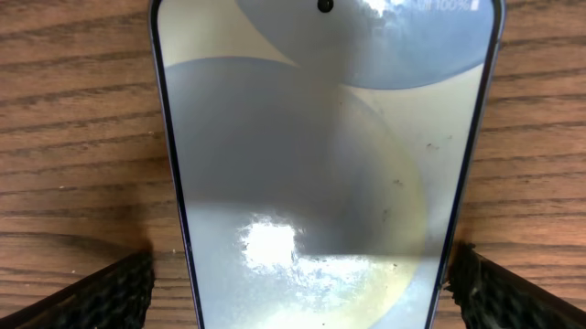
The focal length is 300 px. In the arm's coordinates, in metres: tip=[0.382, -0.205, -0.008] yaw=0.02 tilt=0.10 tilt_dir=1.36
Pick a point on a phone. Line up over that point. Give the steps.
Phone: at (324, 91)
Spot straight below the gripper: (290, 270)
Offset right in the image ≈ 0.007 m
Offset up in the image ≈ 0.057 m
Image right, in the arm's axes = (cos(yaw), sin(yaw)) = (cos(0.02), sin(0.02)) = (1.000, 0.020)
Image up, in the arm's axes = (-sin(yaw), cos(yaw)) = (-0.020, 1.000)
Move = offset right * image right + offset up * image up = 0.007 * (1.000, 0.020) + 0.057 * (-0.020, 1.000) = (0.006, 0.057) m
Goal = tip + move = (0.382, -0.205) + (0.006, 0.057) = (0.388, -0.148) m
Distance to move = sqrt(0.006^2 + 0.057^2) = 0.057 m
Lined up to begin with (within 0.02 m)? 0.057 >= 0.02, so no
